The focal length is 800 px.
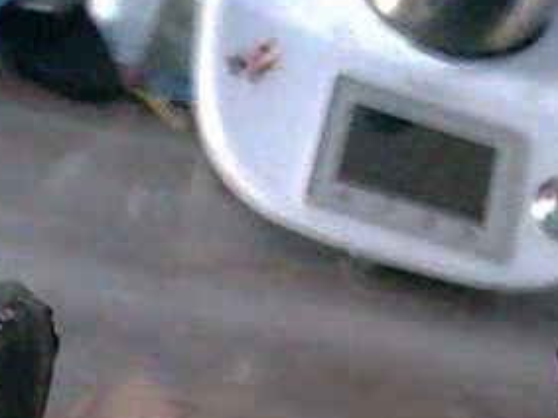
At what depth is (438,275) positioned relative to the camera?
17.38 inches

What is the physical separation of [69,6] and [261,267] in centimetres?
29.5

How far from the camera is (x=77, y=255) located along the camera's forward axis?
353mm

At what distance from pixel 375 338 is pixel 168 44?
13.34 inches

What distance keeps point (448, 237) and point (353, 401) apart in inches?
6.07

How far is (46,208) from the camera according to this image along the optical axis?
39.2 cm

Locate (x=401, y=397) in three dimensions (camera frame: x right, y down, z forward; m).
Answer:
(0.051, 0.079, 0.331)

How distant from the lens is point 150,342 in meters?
0.303

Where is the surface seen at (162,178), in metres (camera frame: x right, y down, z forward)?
(-0.072, -0.018, 0.490)

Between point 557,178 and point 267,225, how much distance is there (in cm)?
16.5

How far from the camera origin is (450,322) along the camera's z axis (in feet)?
1.396

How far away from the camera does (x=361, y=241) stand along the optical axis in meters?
0.431

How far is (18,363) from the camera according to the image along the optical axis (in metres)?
0.086

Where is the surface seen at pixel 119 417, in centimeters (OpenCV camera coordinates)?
(-4.9, 6.4, 23.8)

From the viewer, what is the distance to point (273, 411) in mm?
288

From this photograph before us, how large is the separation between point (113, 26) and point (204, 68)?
7.40 inches

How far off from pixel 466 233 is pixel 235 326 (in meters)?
0.164

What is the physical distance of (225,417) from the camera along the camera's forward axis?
27.4 cm
